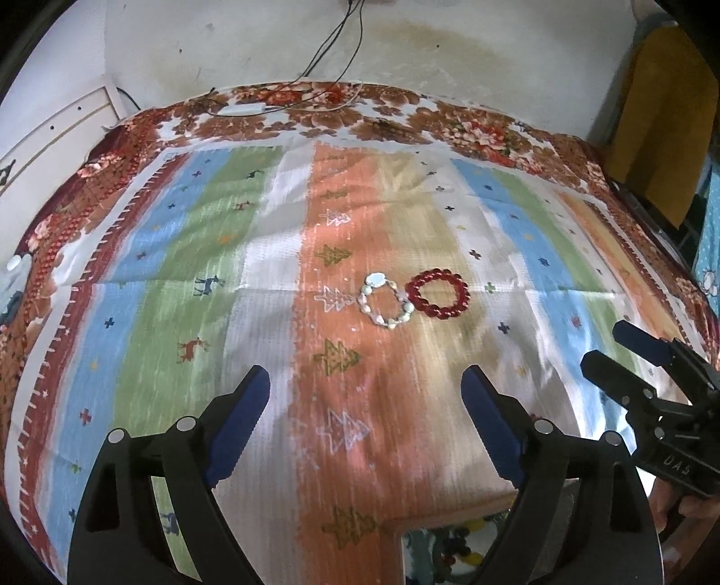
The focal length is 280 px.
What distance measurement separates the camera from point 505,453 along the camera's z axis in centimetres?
6.8

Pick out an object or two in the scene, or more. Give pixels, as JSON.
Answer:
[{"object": "open metal tin", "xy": [443, 558]}]

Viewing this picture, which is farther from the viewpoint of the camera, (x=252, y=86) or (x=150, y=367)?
(x=252, y=86)

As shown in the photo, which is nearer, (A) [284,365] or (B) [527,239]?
(A) [284,365]

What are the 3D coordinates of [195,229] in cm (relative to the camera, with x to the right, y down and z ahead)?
(-23.6, -9.4, 32.6)

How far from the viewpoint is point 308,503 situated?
0.161m

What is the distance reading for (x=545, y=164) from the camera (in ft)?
2.358

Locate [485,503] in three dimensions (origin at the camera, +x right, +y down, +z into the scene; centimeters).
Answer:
(10.3, 17.6, 17.1)

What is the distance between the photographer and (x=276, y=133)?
0.558m

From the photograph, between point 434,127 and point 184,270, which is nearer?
point 184,270

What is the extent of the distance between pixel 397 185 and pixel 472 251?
7.38 inches

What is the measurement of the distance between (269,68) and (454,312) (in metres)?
0.938

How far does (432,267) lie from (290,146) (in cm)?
40.8

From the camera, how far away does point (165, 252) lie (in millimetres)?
294

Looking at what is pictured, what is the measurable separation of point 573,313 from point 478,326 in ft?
0.604

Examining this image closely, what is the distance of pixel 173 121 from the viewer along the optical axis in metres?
0.562

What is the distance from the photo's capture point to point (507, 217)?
1.465ft

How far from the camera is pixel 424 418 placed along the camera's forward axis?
0.220m
